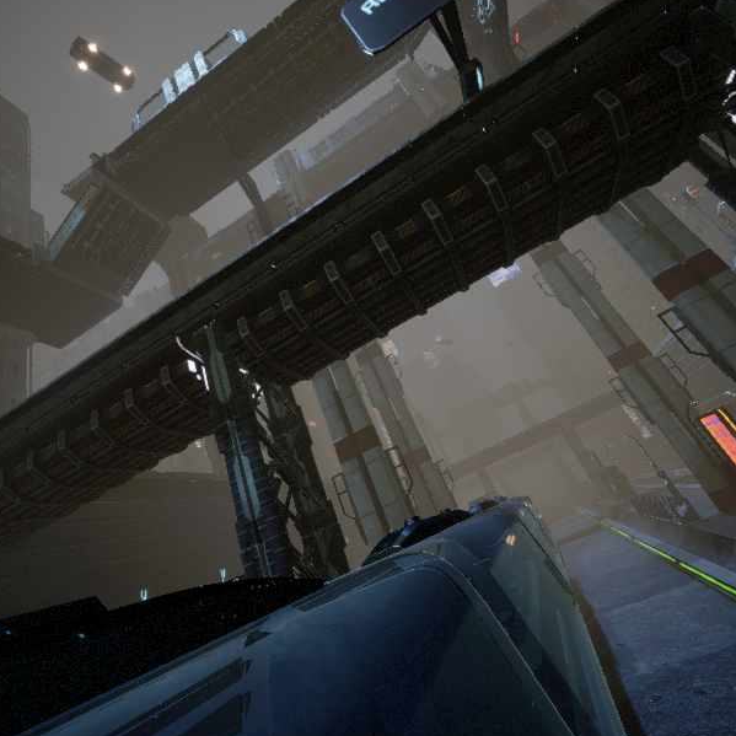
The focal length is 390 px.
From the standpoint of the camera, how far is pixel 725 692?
1016cm

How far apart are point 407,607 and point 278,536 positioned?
571cm

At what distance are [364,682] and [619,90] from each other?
426 inches

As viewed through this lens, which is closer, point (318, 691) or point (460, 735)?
point (460, 735)

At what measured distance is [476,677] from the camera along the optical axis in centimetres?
317

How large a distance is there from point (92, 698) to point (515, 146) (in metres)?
10.3

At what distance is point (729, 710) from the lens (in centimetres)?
952

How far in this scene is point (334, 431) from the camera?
19.5m

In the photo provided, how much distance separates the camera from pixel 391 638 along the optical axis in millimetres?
3474

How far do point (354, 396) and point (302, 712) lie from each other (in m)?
16.1

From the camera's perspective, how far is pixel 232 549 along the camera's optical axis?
25.4 m

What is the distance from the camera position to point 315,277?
9.82 meters

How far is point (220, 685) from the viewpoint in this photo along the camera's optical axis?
20.3 meters

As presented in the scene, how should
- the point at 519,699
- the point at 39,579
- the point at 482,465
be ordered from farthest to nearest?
the point at 482,465 > the point at 39,579 > the point at 519,699

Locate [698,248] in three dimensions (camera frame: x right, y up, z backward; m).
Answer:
(12.99, 4.70, -15.47)

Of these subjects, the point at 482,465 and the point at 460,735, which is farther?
the point at 482,465

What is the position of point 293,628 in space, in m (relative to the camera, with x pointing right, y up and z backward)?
(-0.72, -2.48, -3.81)

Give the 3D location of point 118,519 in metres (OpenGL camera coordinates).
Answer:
(-12.54, -7.57, -19.82)

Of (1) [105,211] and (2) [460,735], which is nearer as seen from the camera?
(2) [460,735]

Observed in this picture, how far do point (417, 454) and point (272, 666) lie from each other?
82.1 feet

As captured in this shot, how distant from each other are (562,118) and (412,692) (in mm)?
10220

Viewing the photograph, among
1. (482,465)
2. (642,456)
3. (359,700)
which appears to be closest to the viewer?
(359,700)

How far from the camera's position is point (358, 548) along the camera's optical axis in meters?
41.2
